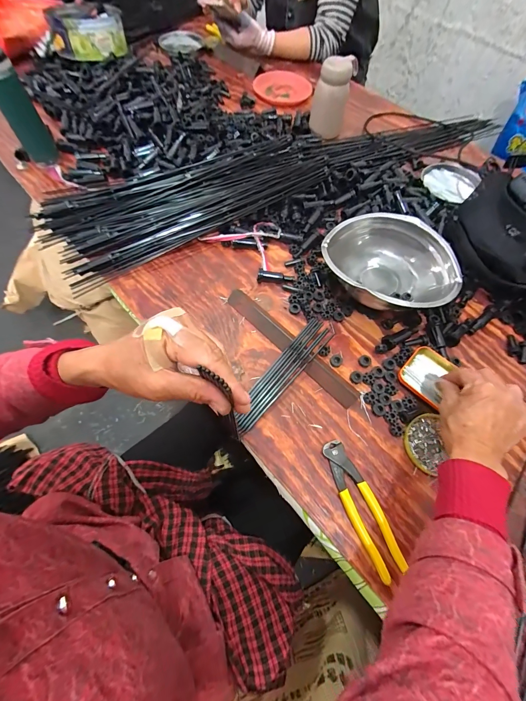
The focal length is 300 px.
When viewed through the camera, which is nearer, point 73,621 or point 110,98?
point 73,621

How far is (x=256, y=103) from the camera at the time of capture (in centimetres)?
85.2

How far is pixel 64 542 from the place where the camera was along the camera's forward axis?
274 mm

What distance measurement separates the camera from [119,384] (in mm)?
257

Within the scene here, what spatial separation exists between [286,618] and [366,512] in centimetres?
23.8

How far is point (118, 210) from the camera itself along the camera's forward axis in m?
0.59

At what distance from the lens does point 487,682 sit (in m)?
0.21

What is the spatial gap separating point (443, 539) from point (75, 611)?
1.010ft

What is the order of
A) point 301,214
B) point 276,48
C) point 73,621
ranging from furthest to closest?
point 276,48, point 301,214, point 73,621

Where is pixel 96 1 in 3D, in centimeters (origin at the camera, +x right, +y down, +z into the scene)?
(-50.6, -106.3, 92.0)

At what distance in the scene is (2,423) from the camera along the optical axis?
0.31 m

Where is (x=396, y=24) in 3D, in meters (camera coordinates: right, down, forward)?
(0.699, -1.706, 1.584)

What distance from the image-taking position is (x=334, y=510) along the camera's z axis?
391 millimetres

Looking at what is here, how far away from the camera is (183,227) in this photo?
567 millimetres

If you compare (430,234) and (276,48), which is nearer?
(430,234)

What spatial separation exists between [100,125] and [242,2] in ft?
2.17

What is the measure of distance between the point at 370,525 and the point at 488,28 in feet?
6.68

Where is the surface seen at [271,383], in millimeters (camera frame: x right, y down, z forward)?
(12, 50, 458)

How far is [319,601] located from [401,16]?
2560 mm

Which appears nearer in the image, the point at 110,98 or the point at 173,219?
the point at 173,219

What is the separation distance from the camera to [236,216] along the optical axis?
0.58 meters

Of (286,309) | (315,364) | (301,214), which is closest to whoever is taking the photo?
(315,364)

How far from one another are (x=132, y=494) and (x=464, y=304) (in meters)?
0.66
